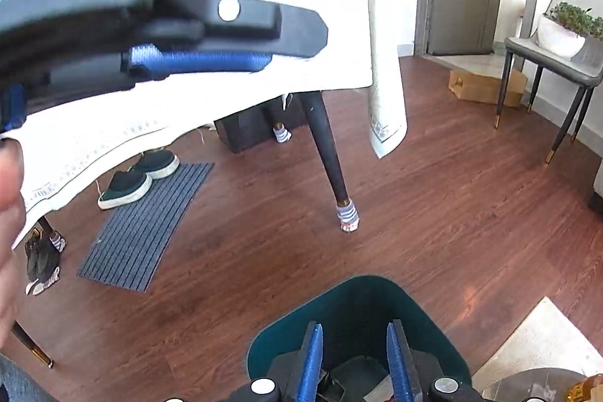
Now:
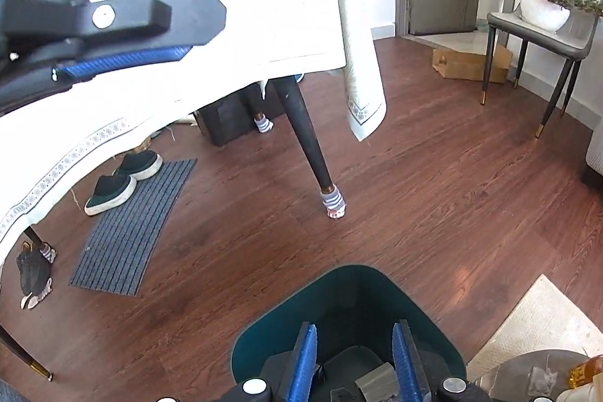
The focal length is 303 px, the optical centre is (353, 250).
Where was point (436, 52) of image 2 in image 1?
[453, 73]
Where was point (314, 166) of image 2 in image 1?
[332, 178]
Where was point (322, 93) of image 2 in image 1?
[341, 108]
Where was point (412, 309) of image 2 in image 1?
[422, 319]
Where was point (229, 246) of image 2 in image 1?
[242, 251]
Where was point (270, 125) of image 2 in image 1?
[288, 136]
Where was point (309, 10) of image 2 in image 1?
[341, 29]
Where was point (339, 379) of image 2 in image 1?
[344, 387]
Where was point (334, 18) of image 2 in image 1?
[364, 39]
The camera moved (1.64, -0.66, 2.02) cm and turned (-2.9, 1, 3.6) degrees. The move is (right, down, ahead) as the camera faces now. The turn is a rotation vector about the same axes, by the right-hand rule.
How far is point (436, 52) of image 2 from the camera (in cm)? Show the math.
Match in image 1: (453, 73)
Lens distortion: too large to triangulate
Estimated depth ≈ 134.7 cm
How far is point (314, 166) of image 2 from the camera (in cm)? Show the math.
Match in image 1: (332, 178)
Lens distortion: small
Corrected for the turn = (332, 178) rotated by (2.9, -1, -3.6) degrees = (321, 163)
Parallax in x = 321 - 314 = 7 px, too small to triangulate
Estimated depth ≈ 66.0 cm
